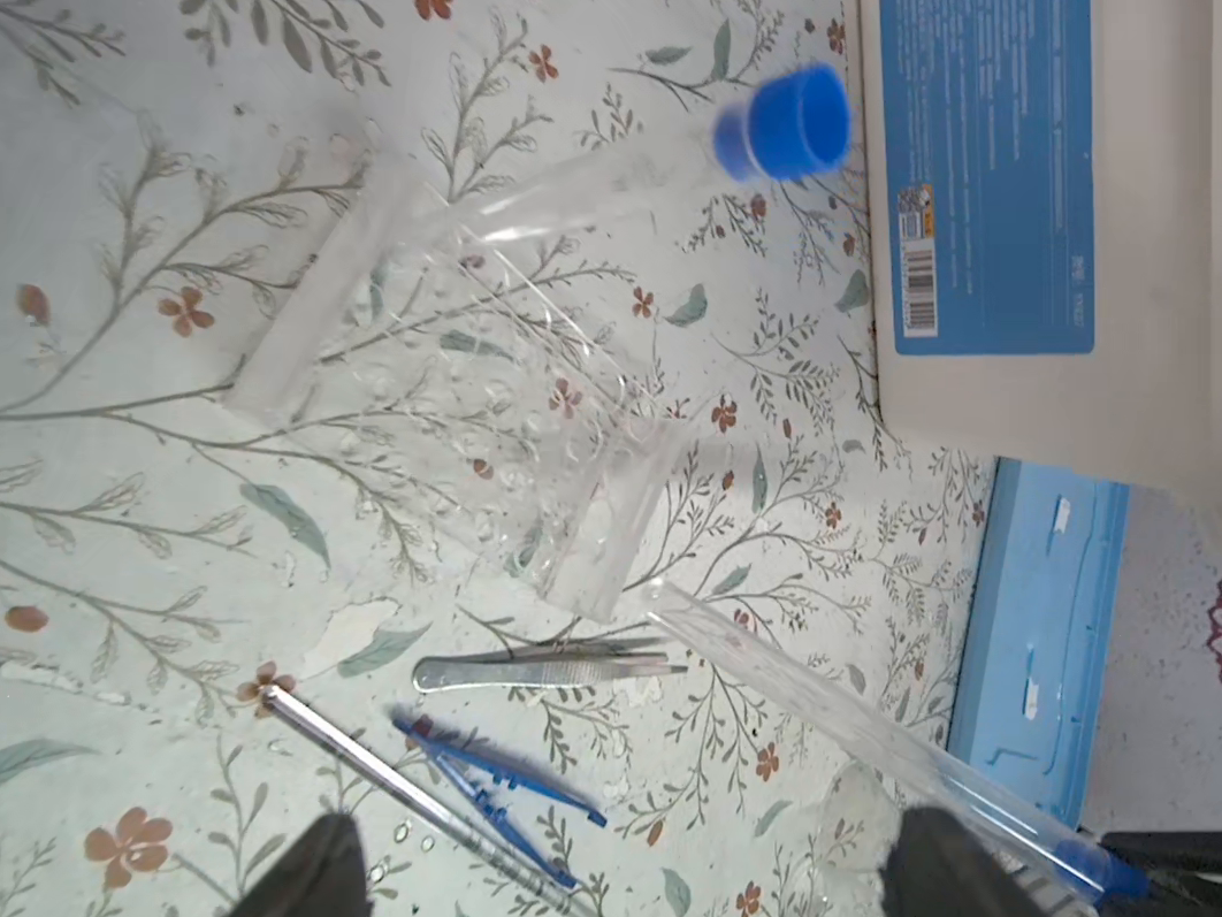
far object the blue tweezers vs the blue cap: blue tweezers
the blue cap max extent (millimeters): 22
